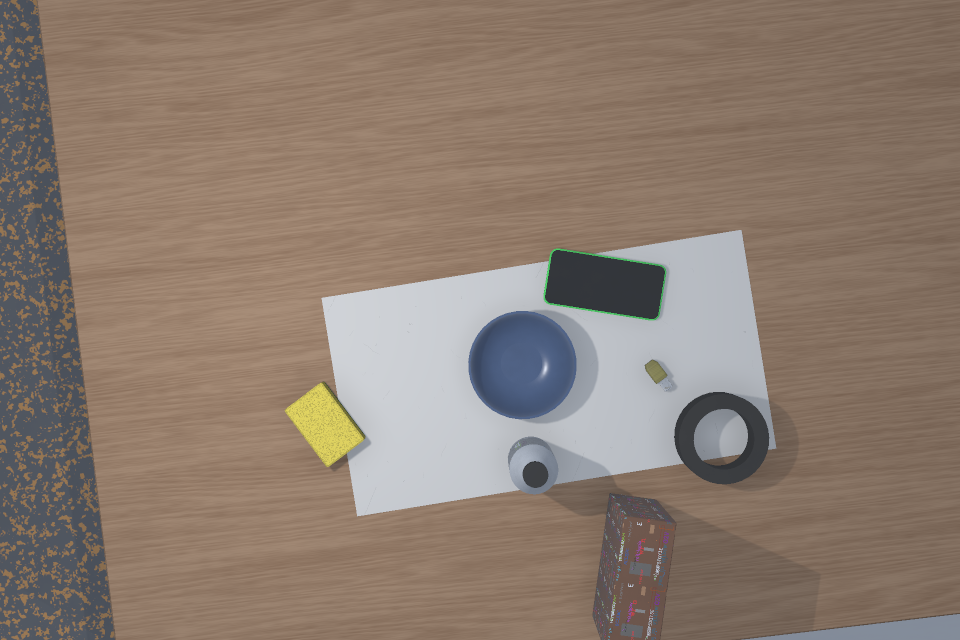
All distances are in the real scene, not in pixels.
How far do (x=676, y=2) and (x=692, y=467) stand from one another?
0.59 metres

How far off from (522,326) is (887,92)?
1.819 feet

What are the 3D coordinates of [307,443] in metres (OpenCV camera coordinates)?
(-0.221, 0.158, 2.034)

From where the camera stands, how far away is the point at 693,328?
6.662ft

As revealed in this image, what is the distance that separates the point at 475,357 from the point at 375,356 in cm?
13.2

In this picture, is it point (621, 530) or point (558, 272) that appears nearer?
point (621, 530)

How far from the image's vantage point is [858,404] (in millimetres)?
2033

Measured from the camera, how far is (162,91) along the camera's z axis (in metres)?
2.03

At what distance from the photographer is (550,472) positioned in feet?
6.19

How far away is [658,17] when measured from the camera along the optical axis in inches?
79.74

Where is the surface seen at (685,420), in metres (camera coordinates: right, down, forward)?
(0.257, 0.126, 1.984)

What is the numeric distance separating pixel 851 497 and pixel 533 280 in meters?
0.49

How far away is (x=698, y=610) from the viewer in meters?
2.04

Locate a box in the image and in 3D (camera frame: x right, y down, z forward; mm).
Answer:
(633,569), at (176, 287, 1824)

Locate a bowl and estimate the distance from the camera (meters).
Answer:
(522, 365), 2.027 meters

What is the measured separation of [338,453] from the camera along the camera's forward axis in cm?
199.5

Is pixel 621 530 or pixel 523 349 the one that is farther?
pixel 523 349

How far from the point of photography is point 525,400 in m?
2.02
